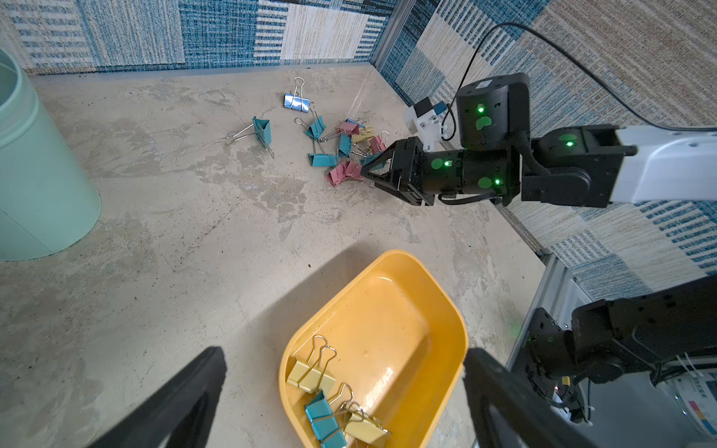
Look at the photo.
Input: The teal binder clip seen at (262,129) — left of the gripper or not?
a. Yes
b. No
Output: a
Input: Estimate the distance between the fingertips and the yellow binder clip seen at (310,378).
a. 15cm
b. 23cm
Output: b
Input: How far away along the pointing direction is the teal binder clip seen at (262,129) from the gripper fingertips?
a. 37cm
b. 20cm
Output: a
